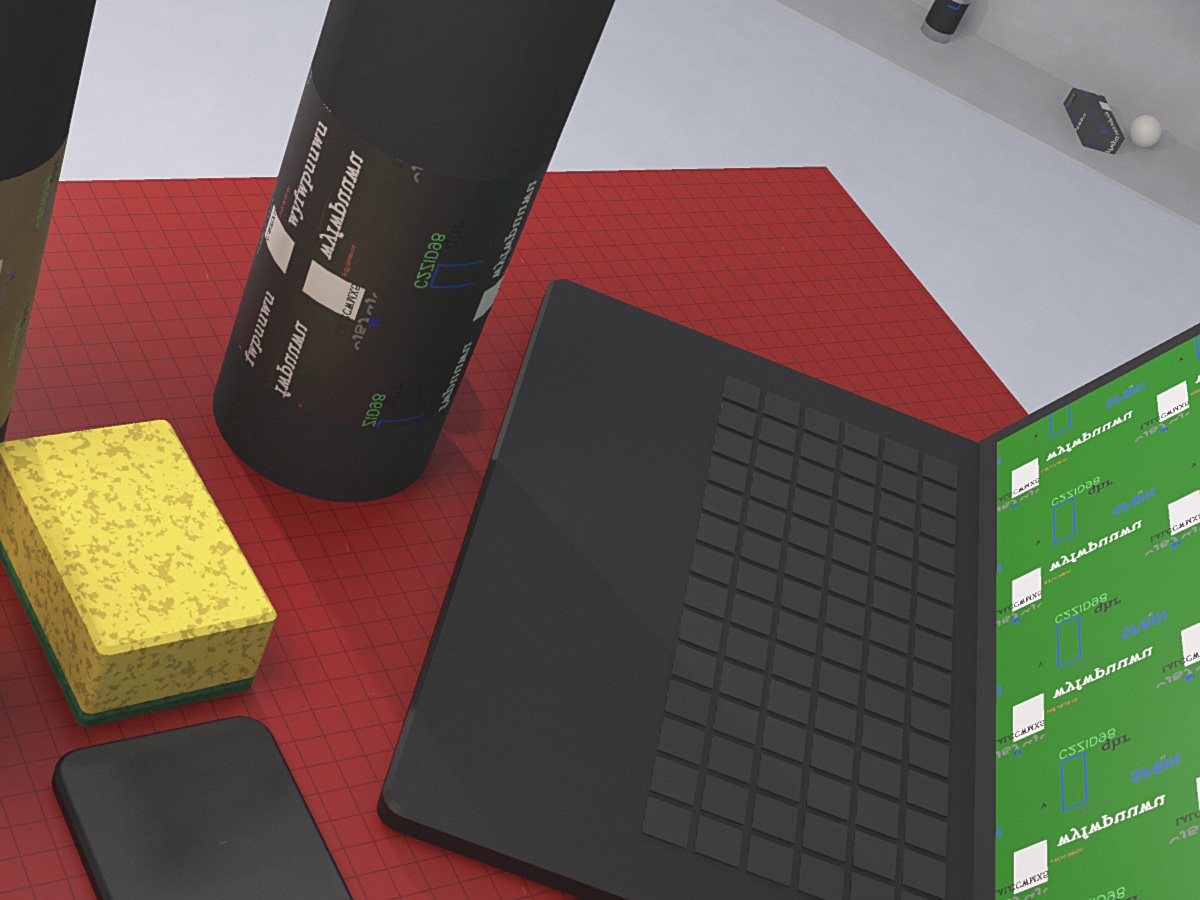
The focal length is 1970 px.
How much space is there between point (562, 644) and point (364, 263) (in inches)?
6.13

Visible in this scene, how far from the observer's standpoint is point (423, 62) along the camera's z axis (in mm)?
617

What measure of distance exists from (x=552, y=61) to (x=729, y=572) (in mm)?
234

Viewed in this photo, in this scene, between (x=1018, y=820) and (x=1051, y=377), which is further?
(x=1051, y=377)

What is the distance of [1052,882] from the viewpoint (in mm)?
670

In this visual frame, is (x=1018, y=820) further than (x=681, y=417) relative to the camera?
No

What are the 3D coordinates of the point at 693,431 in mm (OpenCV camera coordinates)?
(39, -8, 828)

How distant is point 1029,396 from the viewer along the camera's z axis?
2.158 m

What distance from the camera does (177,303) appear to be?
792 mm

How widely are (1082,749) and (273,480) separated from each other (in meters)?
0.312

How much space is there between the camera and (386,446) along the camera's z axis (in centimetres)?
72.9

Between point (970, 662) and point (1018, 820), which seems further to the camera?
point (970, 662)

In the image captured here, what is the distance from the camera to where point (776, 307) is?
3.083 ft

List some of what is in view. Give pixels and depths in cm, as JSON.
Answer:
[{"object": "sponge", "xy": [128, 571], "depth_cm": 63.0}]

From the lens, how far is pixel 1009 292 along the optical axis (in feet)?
7.558

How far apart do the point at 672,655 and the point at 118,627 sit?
0.212 meters

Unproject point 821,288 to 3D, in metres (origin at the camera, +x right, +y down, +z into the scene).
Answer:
(0.109, -0.079, 0.965)

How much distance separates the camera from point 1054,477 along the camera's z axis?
0.835 metres
